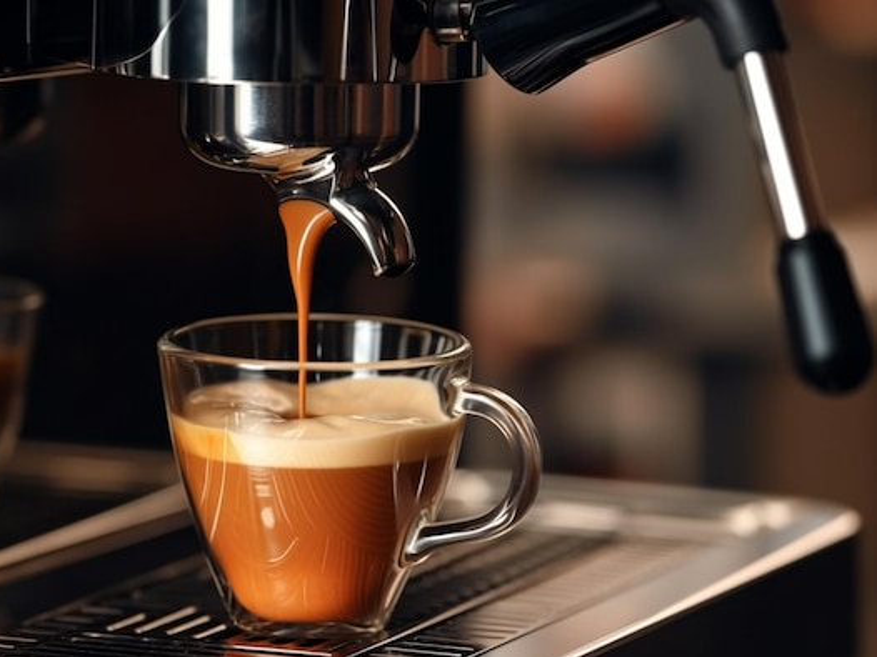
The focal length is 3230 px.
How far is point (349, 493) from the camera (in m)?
0.763
